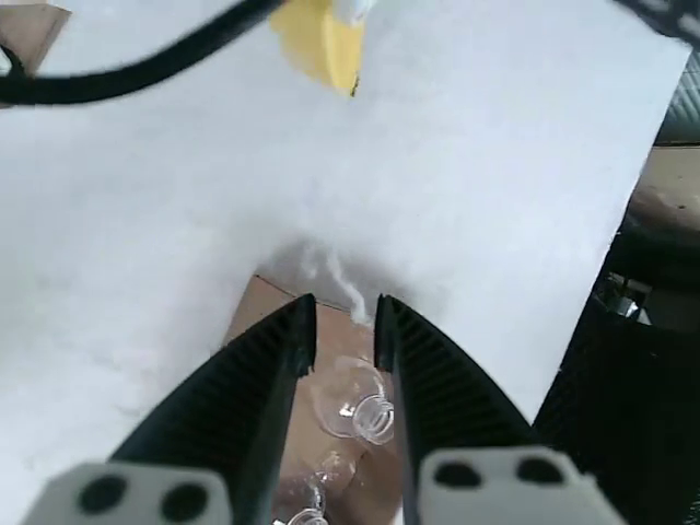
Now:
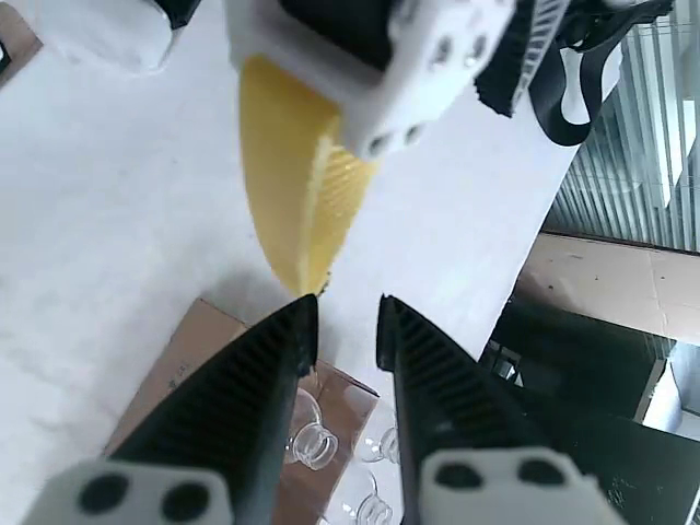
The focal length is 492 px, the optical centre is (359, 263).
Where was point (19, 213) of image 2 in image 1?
[58, 212]
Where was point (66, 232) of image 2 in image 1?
[108, 223]
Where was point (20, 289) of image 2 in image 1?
[75, 285]
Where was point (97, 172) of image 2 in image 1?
[128, 157]
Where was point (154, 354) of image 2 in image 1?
[221, 334]
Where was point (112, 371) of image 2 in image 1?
[182, 354]
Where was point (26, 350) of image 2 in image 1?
[94, 343]
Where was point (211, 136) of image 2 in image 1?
[240, 99]
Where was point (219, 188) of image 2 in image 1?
[258, 155]
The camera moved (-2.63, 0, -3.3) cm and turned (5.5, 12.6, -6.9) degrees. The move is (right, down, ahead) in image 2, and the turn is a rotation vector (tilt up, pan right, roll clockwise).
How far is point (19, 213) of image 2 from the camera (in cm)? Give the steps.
Match in image 1: (58, 212)
Lens distortion: small
With the camera's turn undone = (58, 212) rotated by (-5.5, -12.6, 6.9) degrees = (-105, 205)
Parallax in x = -105 − 19 = -124 px
Pixels from centre = -105 − 359 = -464 px
Depth = (focal length × move right − pixels from centre × move ahead) / parallax = (492 × (-2.63) − (-464) × (-3.3)) / (-124) = (-1293.96 − 1531.2) / (-124) = -2825.16 / (-124) = 22.8 cm
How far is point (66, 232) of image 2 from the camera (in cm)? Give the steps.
Match in image 1: (108, 223)
Lens distortion: small
With the camera's turn undone = (108, 223) rotated by (-5.5, -12.6, 6.9) degrees = (-41, 226)
Parallax in x = -41 − 66 = -107 px
Pixels from centre = -41 − 359 = -400 px
Depth = (focal length × move right − pixels from centre × move ahead) / parallax = (492 × (-2.63) − (-400) × (-3.3)) / (-107) = (-1293.96 − 1320) / (-107) = -2613.96 / (-107) = 24.4 cm
